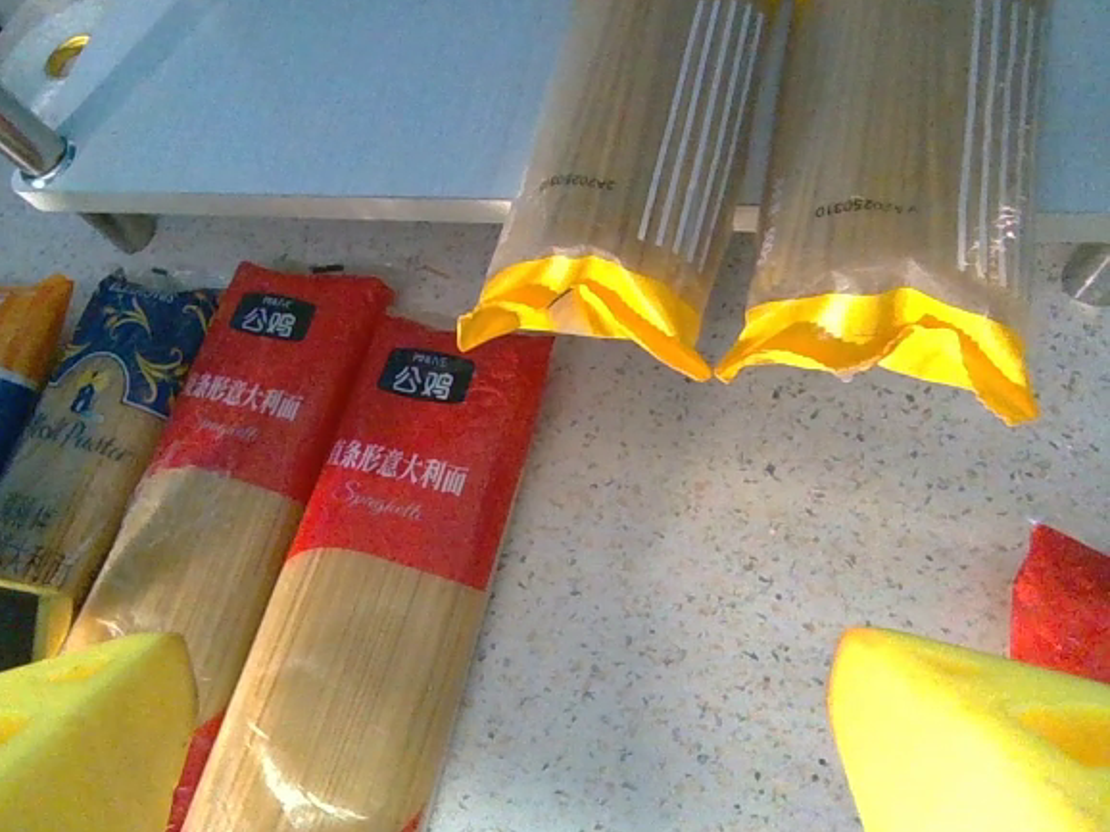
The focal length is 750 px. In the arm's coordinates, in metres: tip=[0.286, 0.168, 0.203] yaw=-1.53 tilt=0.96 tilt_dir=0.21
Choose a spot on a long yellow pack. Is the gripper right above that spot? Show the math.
Long yellow pack: at (617, 229)
Where the gripper would land: (642, 736)
Offset right in the picture ≈ 0.014 m, ignoring height (the point only appears left of the landing spot because of the viewpoint)
Offset up in the picture ≈ 0.135 m
Picture right, in the arm's axes = (cos(yaw), sin(yaw)) = (cos(-1.53), sin(-1.53)) = (0.041, -0.999)
Picture up, in the arm's axes = (-sin(yaw), cos(yaw)) = (0.999, 0.041)
Move = offset right * picture right + offset up * picture up = 0.014 * (0.041, -0.999) + 0.135 * (0.999, 0.041) = (0.135, -0.008) m
Target = tip + move = (0.286, 0.168) + (0.135, -0.008) = (0.421, 0.160) m
Distance to move = sqrt(0.135^2 + (-0.008)^2) = 0.135 m
Lined up (within 0.02 m)? 0.135 >= 0.02, so no
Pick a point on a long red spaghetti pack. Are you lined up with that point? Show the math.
Long red spaghetti pack: at (331, 746)
Where the gripper would land: (642, 736)
Offset right in the picture ≈ -0.103 m
Offset up in the picture ≈ -0.003 m
Picture right, in the arm's axes = (cos(yaw), sin(yaw)) = (cos(-1.53), sin(-1.53)) = (0.041, -0.999)
Picture up, in the arm's axes = (-sin(yaw), cos(yaw)) = (0.999, 0.041)
Move = offset right * picture right + offset up * picture up = -0.103 * (0.041, -0.999) + (-0.003) * (0.999, 0.041) = (-0.007, 0.103) m
Target = tip + move = (0.286, 0.168) + (-0.007, 0.103) = (0.279, 0.271) m
Distance to move = sqrt((-0.007)^2 + 0.103^2) = 0.103 m
Lined up (within 0.02 m)? 0.103 >= 0.02, so no
